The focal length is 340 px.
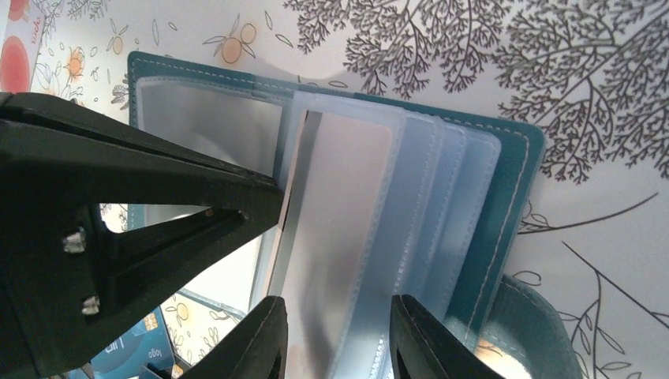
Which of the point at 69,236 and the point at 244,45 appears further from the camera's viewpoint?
the point at 244,45

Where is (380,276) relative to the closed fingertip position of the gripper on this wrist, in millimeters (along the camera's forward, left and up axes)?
(6, -11, 9)

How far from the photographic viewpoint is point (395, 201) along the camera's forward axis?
0.097 m

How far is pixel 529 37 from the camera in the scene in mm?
90

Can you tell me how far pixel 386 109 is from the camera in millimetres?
97

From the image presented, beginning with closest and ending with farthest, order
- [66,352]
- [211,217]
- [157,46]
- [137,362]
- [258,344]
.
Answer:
[258,344] → [66,352] → [211,217] → [157,46] → [137,362]

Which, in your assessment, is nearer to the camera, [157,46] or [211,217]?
[211,217]

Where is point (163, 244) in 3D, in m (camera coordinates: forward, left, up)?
(0.116, 0.060, -0.018)

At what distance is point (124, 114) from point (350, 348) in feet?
0.567

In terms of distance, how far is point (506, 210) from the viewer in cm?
9.3

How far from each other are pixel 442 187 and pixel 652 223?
0.162 ft

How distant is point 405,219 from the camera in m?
0.096

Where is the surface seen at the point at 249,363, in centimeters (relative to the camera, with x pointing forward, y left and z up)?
(6.3, 1.6, -3.2)

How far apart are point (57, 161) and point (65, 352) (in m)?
0.054

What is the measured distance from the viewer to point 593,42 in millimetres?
84

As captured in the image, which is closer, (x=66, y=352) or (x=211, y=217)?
(x=66, y=352)

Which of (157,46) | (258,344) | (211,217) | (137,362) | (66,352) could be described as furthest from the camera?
(137,362)

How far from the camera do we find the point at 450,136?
0.292 ft

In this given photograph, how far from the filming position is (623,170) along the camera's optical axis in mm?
83

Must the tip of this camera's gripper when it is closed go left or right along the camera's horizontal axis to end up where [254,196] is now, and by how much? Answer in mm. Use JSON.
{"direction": "left", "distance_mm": 30}

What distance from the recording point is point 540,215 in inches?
3.63

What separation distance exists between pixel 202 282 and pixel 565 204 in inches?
5.78

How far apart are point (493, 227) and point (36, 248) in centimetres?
11.3

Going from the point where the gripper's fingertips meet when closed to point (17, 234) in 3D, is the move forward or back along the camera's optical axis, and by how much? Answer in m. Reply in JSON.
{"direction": "back", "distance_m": 0.023}

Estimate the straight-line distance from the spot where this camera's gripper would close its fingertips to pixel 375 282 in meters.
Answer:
0.014

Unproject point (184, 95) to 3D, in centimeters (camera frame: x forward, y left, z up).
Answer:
(12.3, 5.6, 3.5)
